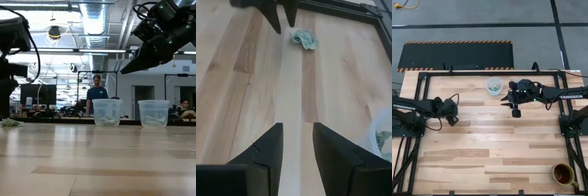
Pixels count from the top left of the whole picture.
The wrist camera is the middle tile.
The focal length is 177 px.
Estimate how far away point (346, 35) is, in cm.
46.2
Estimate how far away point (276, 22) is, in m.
0.34
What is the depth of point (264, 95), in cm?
30.3
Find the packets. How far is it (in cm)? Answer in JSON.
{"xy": [304, 37], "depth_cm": 41.1}
